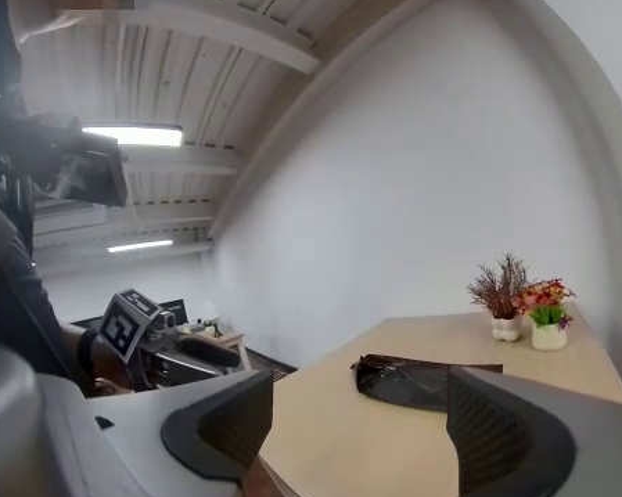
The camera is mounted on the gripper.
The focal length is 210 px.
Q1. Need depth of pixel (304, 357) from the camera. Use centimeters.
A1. Around 208.1 cm.

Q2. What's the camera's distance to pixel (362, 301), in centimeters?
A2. 139.5 cm.

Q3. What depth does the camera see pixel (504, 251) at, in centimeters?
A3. Maybe 68.5 cm.

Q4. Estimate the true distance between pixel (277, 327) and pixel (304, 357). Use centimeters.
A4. The distance is about 51.7 cm.

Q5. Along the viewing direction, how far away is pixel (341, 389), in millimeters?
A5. It's about 554 mm away.

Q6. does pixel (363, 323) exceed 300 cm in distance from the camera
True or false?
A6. false

